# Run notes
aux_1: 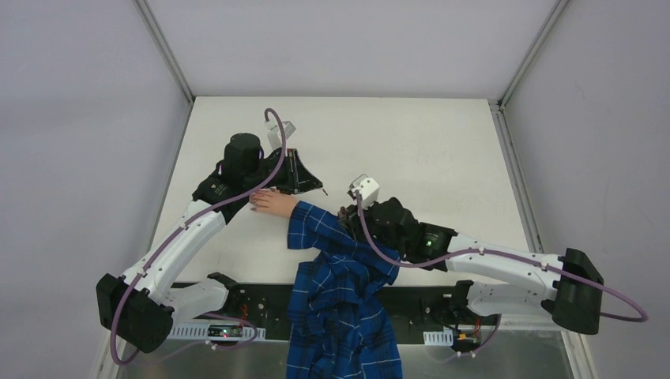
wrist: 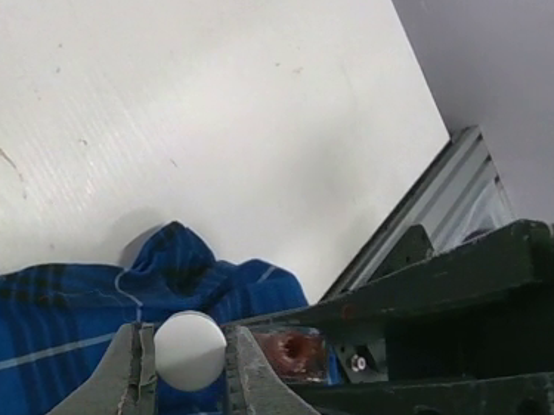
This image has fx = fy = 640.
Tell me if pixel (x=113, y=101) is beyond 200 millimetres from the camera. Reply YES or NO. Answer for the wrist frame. YES
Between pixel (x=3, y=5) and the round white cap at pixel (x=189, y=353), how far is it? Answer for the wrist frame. 331 millimetres
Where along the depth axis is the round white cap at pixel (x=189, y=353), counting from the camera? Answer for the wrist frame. 125 millimetres
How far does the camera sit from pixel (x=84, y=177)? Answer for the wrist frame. 401 millimetres
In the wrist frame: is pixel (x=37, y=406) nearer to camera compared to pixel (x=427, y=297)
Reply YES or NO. NO
